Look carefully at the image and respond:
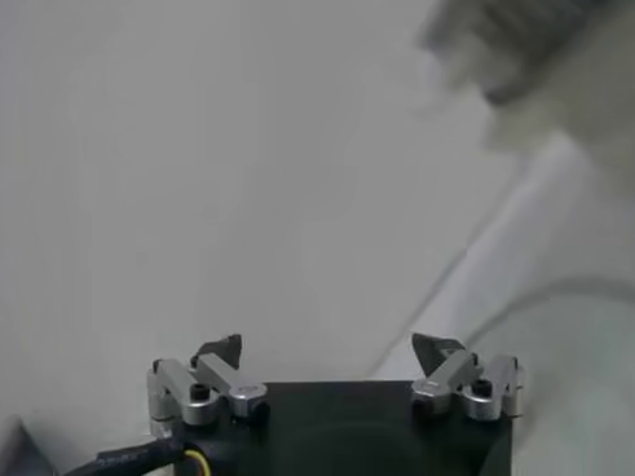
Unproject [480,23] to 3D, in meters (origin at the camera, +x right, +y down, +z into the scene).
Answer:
(0.096, -0.126, 0.253)

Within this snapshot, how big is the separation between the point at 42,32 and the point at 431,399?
73.9cm

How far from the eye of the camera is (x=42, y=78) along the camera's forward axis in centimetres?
62.7

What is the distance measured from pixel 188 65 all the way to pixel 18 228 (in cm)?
38.2

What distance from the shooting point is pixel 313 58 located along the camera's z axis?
23.51 inches

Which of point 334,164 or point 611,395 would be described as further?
point 334,164

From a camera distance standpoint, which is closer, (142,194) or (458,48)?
(458,48)

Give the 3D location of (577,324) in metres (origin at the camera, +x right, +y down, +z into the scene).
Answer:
(0.195, 0.065, 0.322)

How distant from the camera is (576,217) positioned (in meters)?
0.417

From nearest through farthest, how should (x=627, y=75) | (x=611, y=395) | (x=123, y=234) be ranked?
(x=627, y=75)
(x=611, y=395)
(x=123, y=234)

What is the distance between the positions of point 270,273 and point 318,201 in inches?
5.22

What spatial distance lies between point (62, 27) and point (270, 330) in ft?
1.797

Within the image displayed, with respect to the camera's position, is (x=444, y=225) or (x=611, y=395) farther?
(x=444, y=225)

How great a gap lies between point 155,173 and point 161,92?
0.120m

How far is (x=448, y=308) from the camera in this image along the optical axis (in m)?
0.557

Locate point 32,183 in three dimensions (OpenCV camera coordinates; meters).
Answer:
(-0.450, -0.087, 0.655)

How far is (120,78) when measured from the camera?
0.620m

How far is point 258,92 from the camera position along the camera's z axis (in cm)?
61.0

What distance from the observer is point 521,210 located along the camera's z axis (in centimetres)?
53.7

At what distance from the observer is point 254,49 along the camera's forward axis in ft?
1.969

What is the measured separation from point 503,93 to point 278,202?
1.271 feet

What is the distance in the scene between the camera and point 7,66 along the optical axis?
0.626 m

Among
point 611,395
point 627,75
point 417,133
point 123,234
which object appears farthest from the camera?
point 123,234
